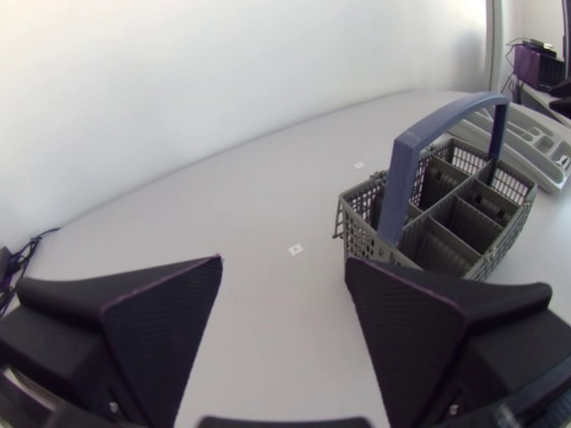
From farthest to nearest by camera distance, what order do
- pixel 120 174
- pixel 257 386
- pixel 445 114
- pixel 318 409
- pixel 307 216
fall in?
1. pixel 120 174
2. pixel 307 216
3. pixel 257 386
4. pixel 318 409
5. pixel 445 114

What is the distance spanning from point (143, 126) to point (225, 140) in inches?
8.30

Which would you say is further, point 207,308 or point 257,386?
point 257,386

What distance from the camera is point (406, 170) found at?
6.59 inches

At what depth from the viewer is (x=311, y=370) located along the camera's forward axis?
0.820 feet

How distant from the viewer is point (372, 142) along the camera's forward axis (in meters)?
0.572

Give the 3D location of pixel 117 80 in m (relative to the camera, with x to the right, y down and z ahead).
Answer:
(-0.364, -0.280, 0.444)

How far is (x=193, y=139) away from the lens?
0.608 m

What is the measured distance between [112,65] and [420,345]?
64.2 centimetres

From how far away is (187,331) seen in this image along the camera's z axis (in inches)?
2.92

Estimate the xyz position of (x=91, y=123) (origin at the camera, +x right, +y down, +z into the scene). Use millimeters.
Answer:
(-434, -194, 461)

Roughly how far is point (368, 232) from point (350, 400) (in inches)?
6.75

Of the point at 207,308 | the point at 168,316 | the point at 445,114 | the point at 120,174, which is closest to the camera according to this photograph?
the point at 168,316

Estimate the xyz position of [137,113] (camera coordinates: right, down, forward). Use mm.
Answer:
(-333, -220, 508)

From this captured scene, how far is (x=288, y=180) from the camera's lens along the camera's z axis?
51.2 centimetres

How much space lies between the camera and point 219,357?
27.3 cm

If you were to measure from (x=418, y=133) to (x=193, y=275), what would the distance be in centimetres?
15.7

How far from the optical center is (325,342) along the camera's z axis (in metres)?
0.272

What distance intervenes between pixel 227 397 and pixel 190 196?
392 mm

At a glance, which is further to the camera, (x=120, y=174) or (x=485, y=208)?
(x=120, y=174)

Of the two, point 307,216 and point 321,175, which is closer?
point 307,216

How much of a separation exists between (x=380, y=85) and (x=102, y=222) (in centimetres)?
89.2

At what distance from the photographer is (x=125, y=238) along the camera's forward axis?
45.5cm
